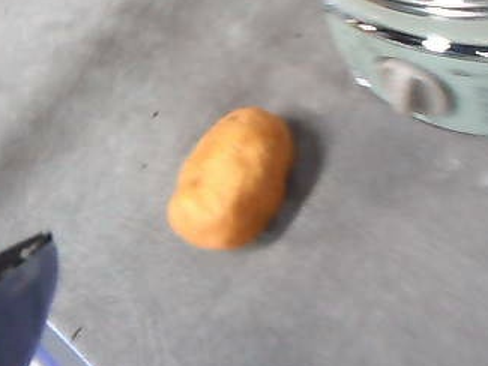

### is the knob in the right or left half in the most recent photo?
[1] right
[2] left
[1]

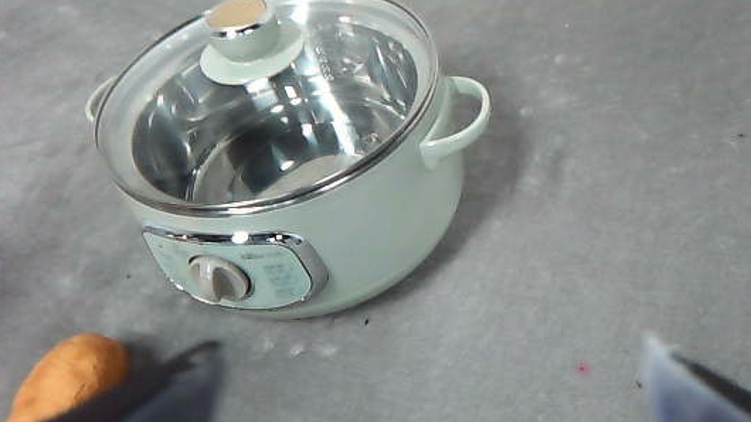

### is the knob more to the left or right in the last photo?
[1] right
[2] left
[2]

